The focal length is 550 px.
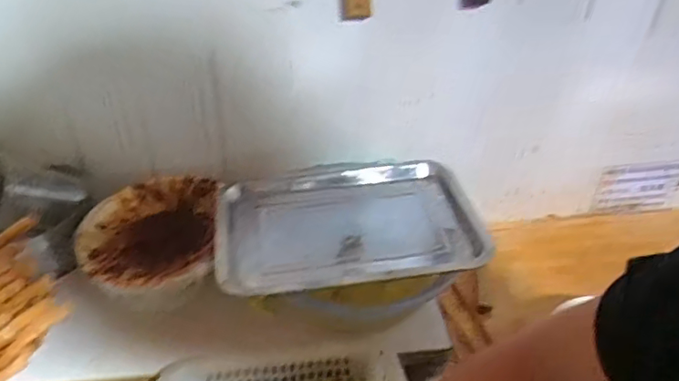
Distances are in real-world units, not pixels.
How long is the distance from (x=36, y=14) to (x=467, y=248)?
24.79 inches

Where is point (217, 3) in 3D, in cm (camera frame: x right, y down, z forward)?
(-15.2, -23.5, 68.4)

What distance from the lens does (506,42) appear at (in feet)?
2.467

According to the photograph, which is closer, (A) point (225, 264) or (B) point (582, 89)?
(A) point (225, 264)

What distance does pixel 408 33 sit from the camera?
692 millimetres

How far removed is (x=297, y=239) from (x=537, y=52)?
0.441 meters

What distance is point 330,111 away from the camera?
0.827 meters

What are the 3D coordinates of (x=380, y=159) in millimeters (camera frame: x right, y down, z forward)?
(67, -52, 897)

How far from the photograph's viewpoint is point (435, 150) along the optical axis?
87.4 cm

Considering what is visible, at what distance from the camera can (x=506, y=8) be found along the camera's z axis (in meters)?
0.716

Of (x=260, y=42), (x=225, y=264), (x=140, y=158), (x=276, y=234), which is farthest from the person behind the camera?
(x=140, y=158)

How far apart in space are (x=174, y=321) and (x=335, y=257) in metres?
0.196

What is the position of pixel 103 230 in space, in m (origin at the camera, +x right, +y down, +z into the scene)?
(-0.287, 0.048, 0.664)

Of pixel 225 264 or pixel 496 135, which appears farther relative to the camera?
pixel 496 135

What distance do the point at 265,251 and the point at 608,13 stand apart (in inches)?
21.80

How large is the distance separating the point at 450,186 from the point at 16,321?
52.6 centimetres

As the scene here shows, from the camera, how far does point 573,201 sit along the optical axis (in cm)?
90.8

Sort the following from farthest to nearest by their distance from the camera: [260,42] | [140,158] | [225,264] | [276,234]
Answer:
[140,158]
[260,42]
[276,234]
[225,264]

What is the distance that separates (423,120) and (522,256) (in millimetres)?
267

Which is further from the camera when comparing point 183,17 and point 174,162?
point 174,162

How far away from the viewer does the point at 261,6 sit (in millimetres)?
668

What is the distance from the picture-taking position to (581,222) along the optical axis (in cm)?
92.5

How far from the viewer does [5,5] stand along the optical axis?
706 mm
